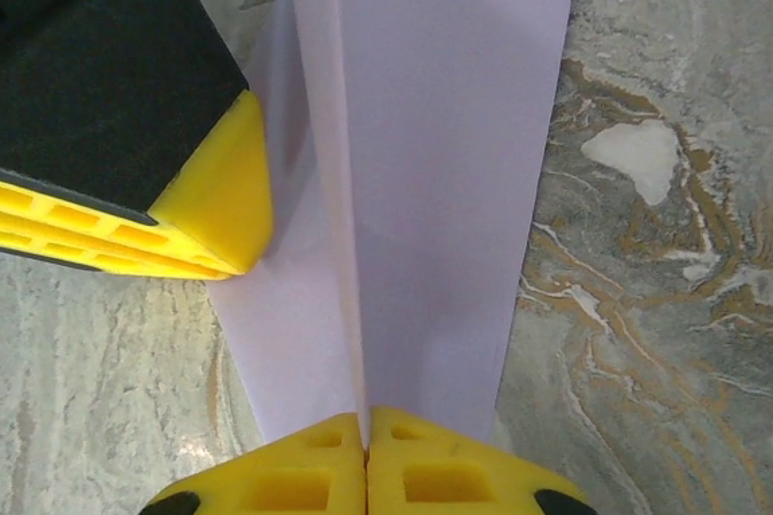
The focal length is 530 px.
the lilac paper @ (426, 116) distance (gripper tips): 82 millimetres
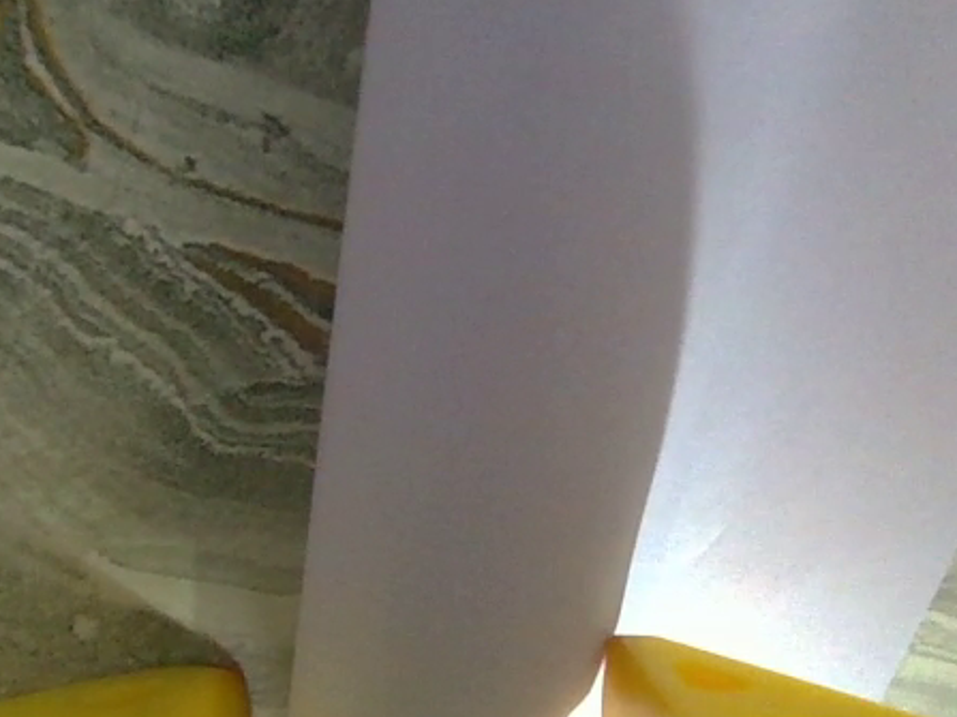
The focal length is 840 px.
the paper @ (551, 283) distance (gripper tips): 48 millimetres
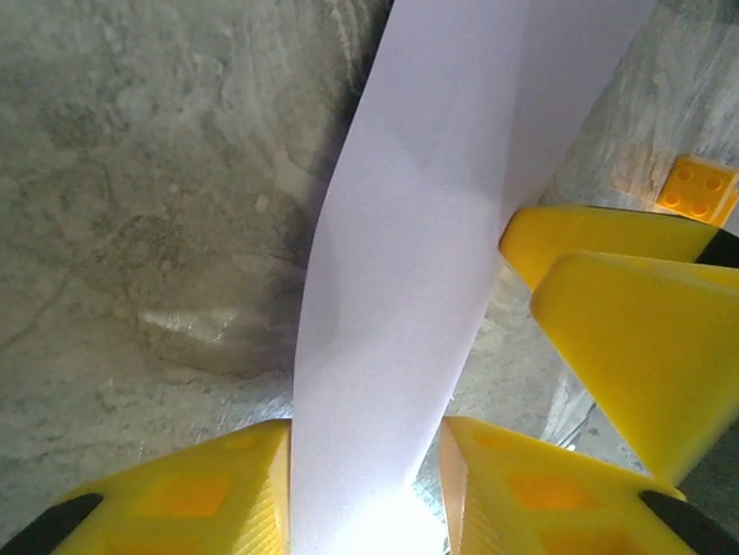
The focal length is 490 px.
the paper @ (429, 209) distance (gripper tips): 51 millimetres
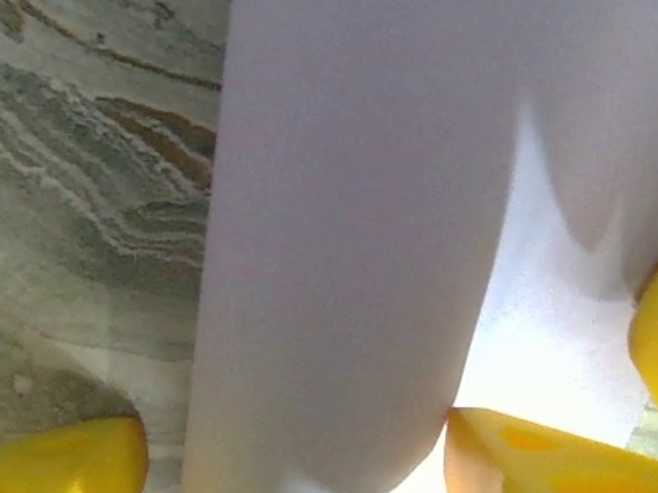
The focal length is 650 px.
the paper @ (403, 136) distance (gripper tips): 48 millimetres
